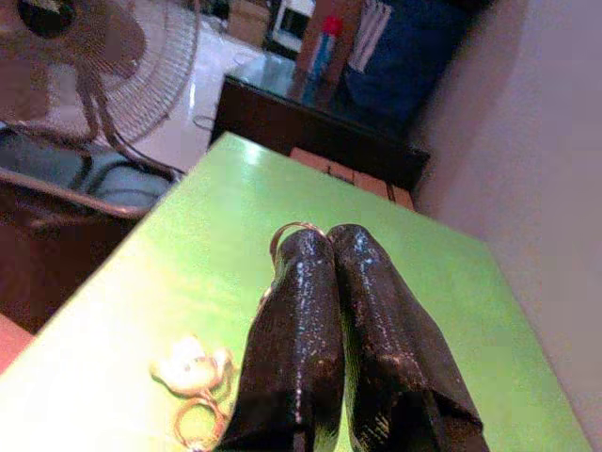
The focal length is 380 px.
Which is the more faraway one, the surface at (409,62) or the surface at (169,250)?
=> The surface at (409,62).
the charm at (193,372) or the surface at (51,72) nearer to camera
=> The charm at (193,372).
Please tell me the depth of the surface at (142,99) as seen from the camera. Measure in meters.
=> ~0.692 metres.
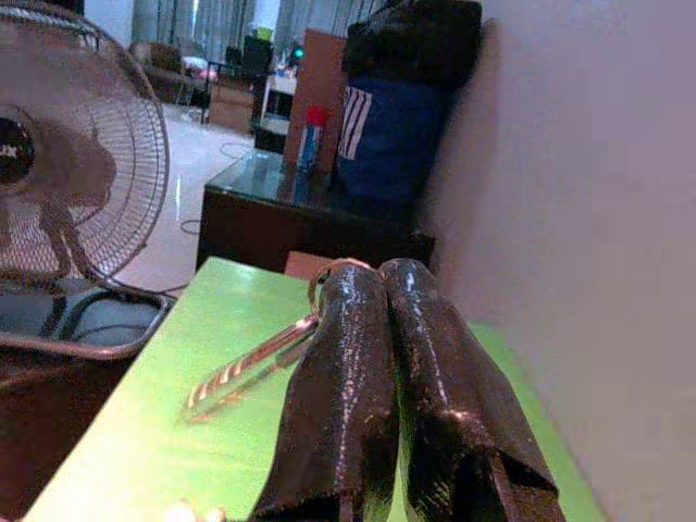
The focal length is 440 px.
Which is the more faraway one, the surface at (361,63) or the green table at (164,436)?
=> The surface at (361,63).
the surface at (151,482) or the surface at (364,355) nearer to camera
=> The surface at (364,355).
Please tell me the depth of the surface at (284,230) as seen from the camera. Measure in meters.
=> ~0.943 metres.
